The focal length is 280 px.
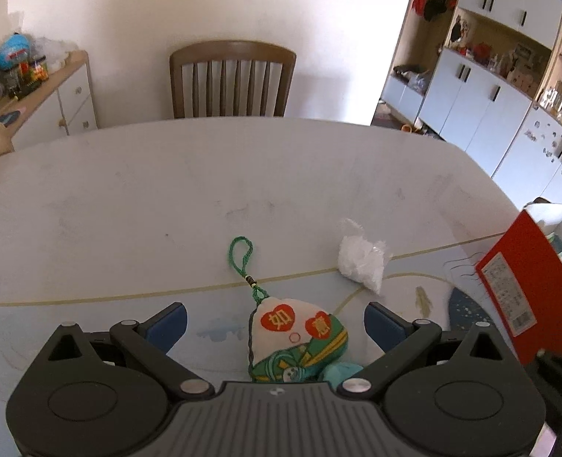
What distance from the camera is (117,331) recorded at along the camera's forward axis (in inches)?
3.19

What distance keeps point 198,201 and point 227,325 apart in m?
0.14

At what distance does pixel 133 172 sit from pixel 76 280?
0.16 m

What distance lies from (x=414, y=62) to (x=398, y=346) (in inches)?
131.60

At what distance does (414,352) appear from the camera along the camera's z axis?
0.07m

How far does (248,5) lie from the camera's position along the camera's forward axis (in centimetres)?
74.7

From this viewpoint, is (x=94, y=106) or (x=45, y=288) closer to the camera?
(x=45, y=288)

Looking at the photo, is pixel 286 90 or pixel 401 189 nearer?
pixel 401 189

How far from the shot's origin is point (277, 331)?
6.55 inches

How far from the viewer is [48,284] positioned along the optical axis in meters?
0.19

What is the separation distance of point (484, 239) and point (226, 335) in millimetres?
380

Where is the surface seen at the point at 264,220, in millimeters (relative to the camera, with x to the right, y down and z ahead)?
(-17, -9, 284)

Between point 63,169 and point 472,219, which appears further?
point 472,219

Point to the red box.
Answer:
(518, 287)

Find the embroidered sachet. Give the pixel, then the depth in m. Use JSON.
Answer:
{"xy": [295, 339], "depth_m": 0.164}

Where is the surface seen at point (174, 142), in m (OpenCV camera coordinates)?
(-0.149, -0.123, 0.358)

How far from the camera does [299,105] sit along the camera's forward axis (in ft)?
3.76

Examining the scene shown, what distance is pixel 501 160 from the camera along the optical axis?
1.55 m

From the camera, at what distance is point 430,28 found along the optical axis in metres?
2.04
